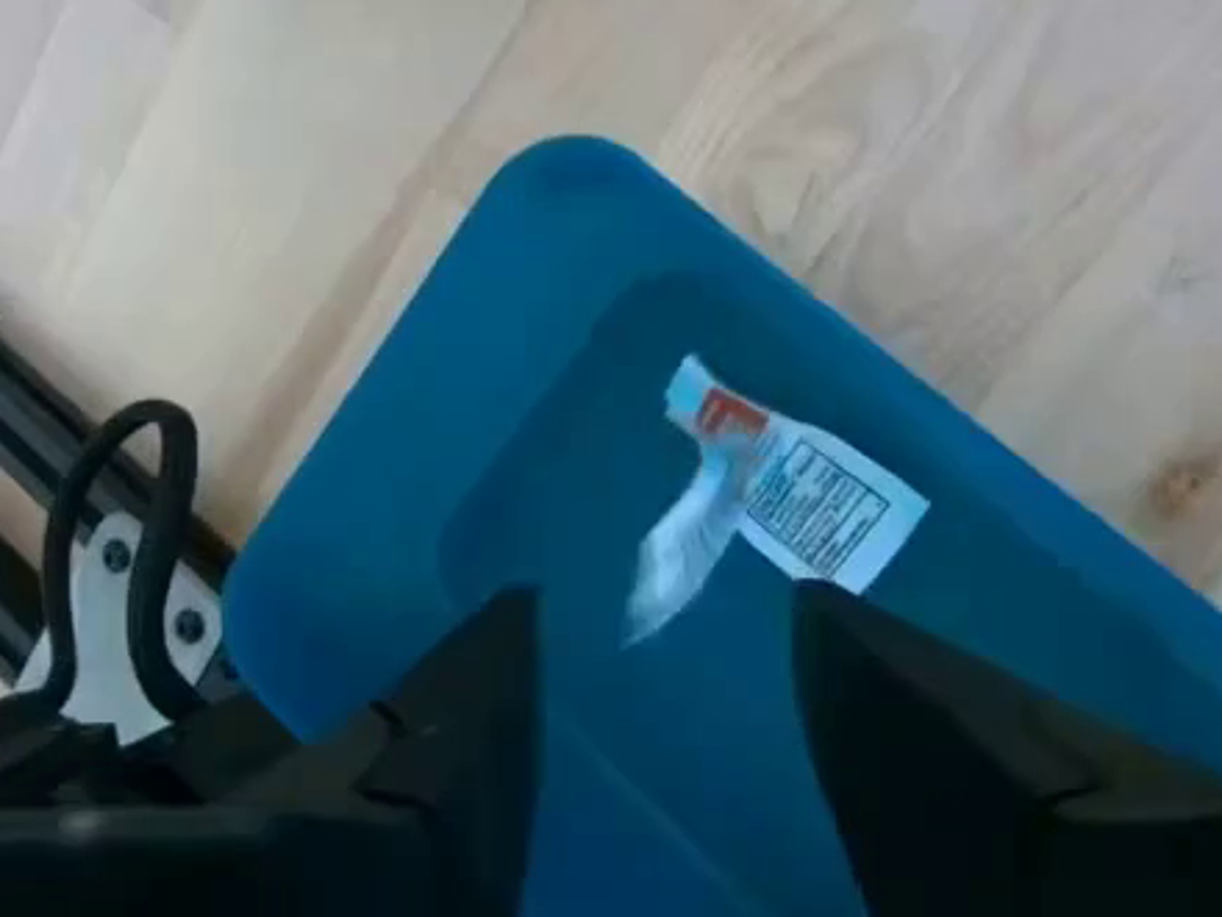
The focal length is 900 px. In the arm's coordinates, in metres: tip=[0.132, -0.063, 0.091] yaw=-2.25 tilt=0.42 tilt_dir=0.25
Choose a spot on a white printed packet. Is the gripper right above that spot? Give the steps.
White printed packet: pixel (787, 490)
Where the gripper would land: (774, 492)
Gap right in the picture ≈ 0.002 m
Gap up in the picture ≈ 0.000 m
Picture right, in the arm's axes = (cos(yaw), sin(yaw)) = (cos(-2.25), sin(-2.25)) = (-0.628, -0.778)
Picture up, in the arm's axes = (-sin(yaw), cos(yaw)) = (0.778, -0.628)
Move = gap right · picture right + gap up · picture up = 0.002 · (-0.628, -0.778) + 0.000 · (0.778, -0.628) = (-0.001, -0.002) m
New position = tip + move = (0.132, -0.063) + (-0.001, -0.002) = (0.131, -0.065) m
Length of the move = √((-0.001)² + (-0.002)²) = 0.002 m
Lined up (within 0.02 m)? 0.002 < 0.02, so yes
